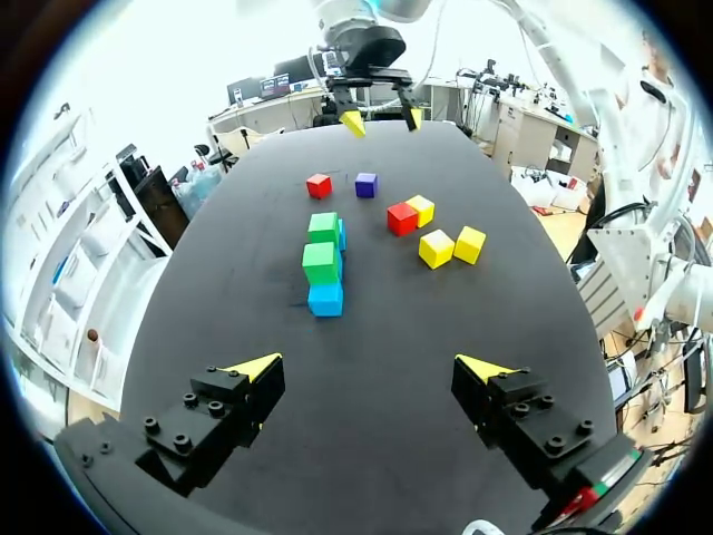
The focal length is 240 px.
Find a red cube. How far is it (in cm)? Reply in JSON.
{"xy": [402, 217], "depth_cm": 29.8}
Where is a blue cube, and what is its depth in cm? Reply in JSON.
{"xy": [325, 300], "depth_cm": 22.7}
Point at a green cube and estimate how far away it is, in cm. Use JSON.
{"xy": [320, 262], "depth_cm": 21.8}
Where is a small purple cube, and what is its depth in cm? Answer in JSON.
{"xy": [368, 181], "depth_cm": 35.6}
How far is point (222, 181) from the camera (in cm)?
49.7
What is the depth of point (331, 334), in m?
0.235
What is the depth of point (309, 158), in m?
0.506
